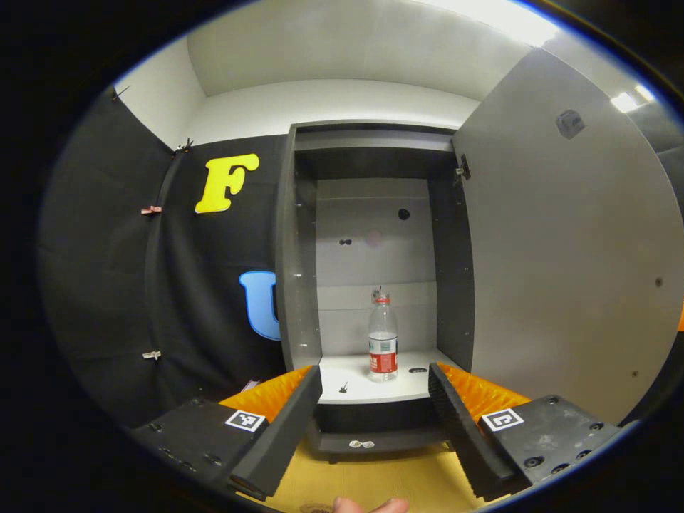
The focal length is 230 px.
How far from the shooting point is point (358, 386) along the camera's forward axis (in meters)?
0.42

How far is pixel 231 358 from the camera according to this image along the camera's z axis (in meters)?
0.78

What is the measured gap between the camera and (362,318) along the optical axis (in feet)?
2.12

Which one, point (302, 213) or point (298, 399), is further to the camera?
point (302, 213)

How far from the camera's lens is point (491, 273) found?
0.33 metres

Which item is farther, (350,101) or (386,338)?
(350,101)

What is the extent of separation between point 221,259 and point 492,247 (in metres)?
0.90

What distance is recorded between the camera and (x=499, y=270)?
30.0 cm

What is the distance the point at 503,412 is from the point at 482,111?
47.1cm

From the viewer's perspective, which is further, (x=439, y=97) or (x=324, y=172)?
(x=439, y=97)

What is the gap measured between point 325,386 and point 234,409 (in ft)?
1.36

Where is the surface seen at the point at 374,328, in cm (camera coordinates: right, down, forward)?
(6.5, 17.2, 45.0)

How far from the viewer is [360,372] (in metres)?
0.50

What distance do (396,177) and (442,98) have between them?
107.6 cm

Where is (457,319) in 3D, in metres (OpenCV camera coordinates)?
(0.271, 0.172, 0.470)

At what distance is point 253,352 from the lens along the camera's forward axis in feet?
2.59

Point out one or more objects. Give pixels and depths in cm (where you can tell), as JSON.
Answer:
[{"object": "cabinet door", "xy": [568, 249], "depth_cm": 15.5}, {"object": "open cabinet", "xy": [297, 243], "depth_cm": 47.7}, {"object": "small dark ring", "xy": [417, 371]}, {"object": "white shelf", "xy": [375, 387], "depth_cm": 40.1}, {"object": "yellow desk", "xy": [375, 477]}]

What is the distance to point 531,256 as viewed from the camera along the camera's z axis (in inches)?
8.72
